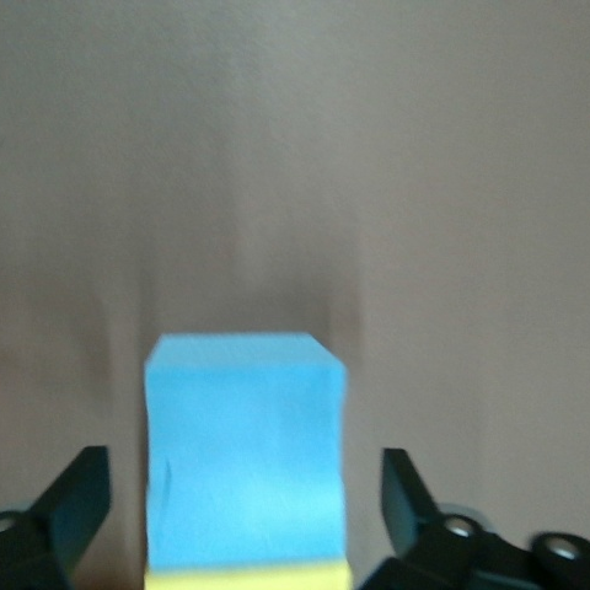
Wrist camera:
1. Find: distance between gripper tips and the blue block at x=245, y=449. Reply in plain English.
Measured from the fingertips, the blue block at x=245, y=449 is 1.5in away.
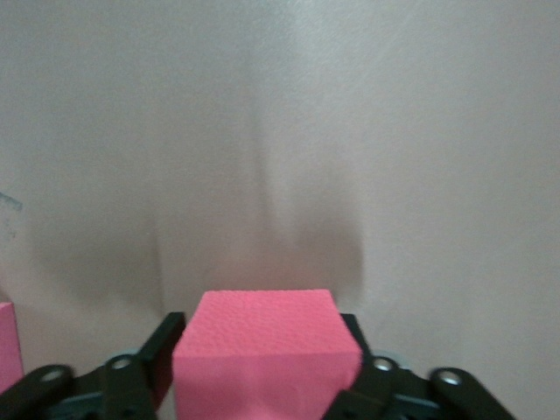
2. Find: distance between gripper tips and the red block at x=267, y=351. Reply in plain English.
Measured from the fingertips, the red block at x=267, y=351 is 2.5in away.
